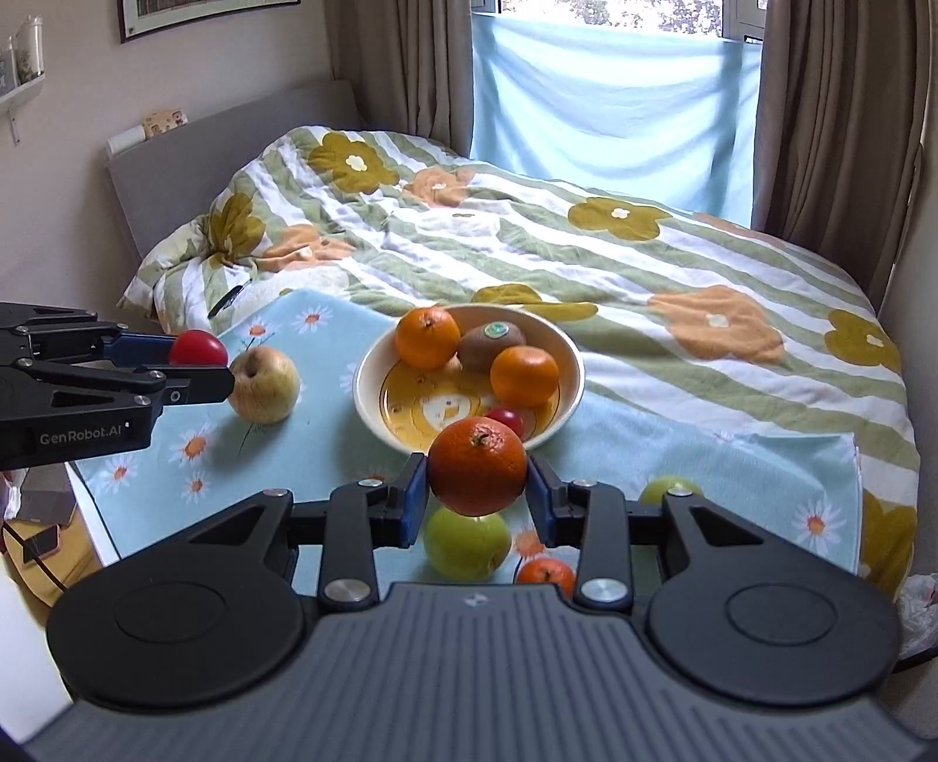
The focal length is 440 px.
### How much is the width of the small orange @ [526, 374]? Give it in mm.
57 mm

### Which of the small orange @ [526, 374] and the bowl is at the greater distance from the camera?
the bowl

